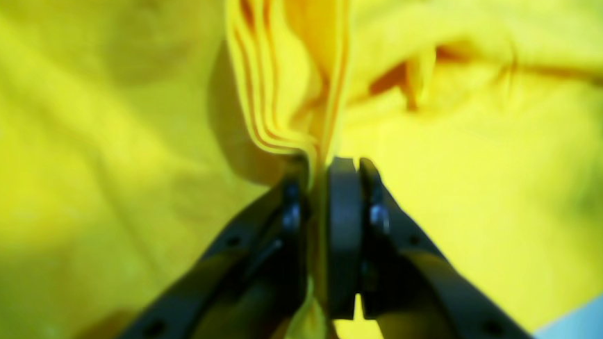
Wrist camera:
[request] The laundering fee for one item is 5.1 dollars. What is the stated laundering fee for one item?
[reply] The stated laundering fee is 5.1 dollars.
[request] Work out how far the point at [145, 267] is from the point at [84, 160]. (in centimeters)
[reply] 4.5 cm
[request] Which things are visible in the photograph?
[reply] Yellow fabric and a black gripper
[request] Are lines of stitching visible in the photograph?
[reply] Yes, they are
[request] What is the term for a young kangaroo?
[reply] A joey
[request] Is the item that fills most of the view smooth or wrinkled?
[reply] Wrinkled and bunched
